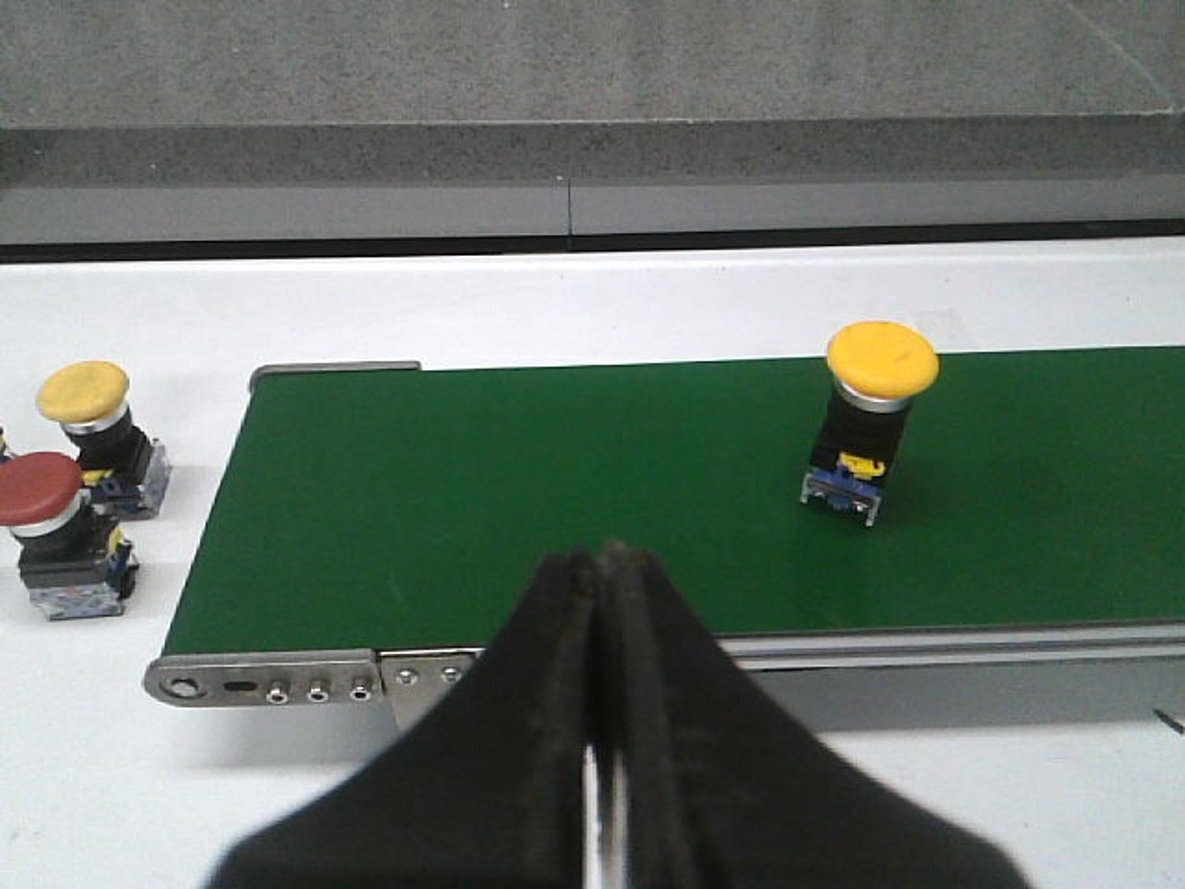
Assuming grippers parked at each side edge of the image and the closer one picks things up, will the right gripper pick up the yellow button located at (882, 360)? yes
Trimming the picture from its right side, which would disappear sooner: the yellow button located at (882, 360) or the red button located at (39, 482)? the yellow button
